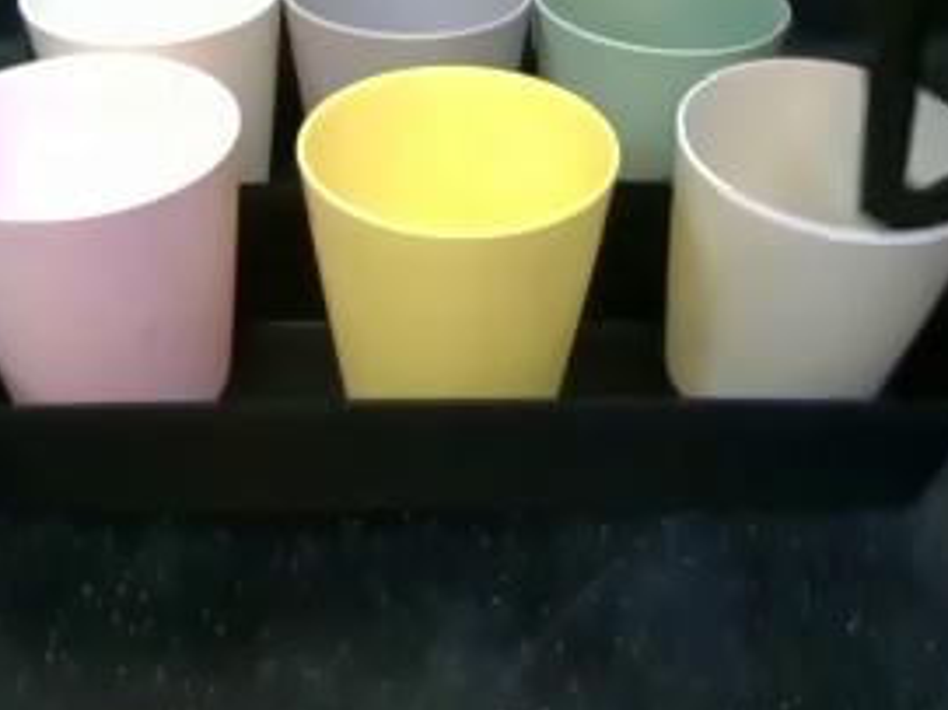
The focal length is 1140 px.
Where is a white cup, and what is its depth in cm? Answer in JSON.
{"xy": [792, 292], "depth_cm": 26.3}
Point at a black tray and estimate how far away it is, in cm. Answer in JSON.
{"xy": [425, 449], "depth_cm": 28.4}
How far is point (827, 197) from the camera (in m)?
0.300
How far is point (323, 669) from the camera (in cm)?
25.8
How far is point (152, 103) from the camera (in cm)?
29.6
